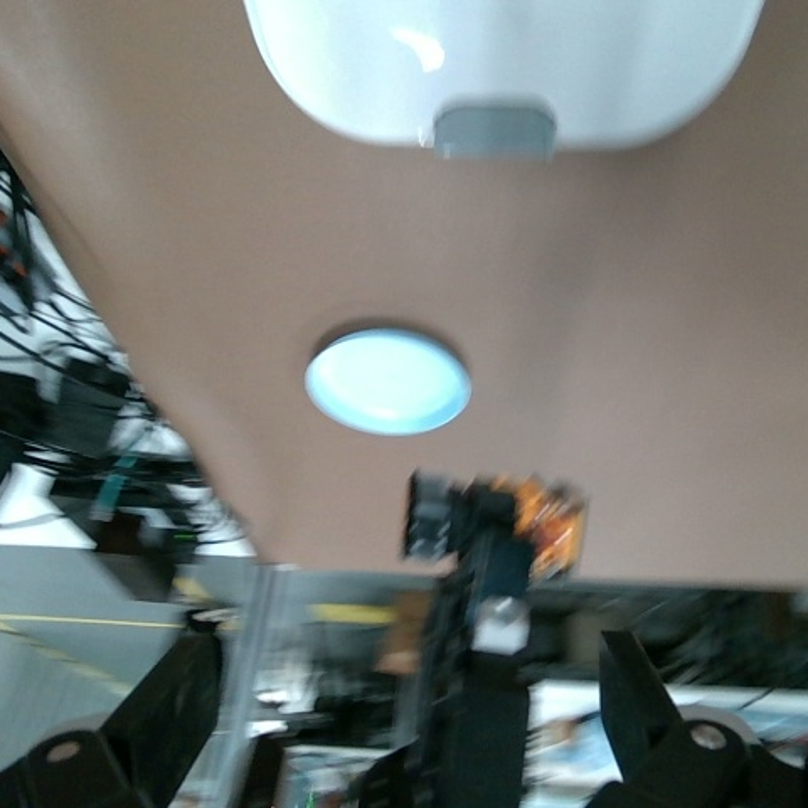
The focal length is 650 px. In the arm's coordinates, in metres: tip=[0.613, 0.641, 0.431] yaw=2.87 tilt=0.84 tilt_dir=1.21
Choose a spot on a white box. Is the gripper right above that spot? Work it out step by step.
White box: at (497, 59)
Where the gripper would land: (472, 75)
Gap right in the image ≈ 0.012 m
Gap up in the image ≈ 0.009 m
Image right, in the arm's axes = (cos(yaw), sin(yaw)) = (cos(2.87), sin(2.87)) = (-0.963, 0.268)
Image up, in the arm's axes = (-sin(yaw), cos(yaw)) = (-0.268, -0.963)
Move = gap right × image right + gap up × image up = 0.012 × (-0.963, 0.268) + 0.009 × (-0.268, -0.963) = (-0.014, -0.005) m
Target = tip + move = (0.613, 0.641) + (-0.014, -0.005) = (0.599, 0.636) m
Length of the move = √((-0.014)² + (-0.005)²) = 0.015 m
Lined up (within 0.02 m)? 0.015 < 0.02, so yes
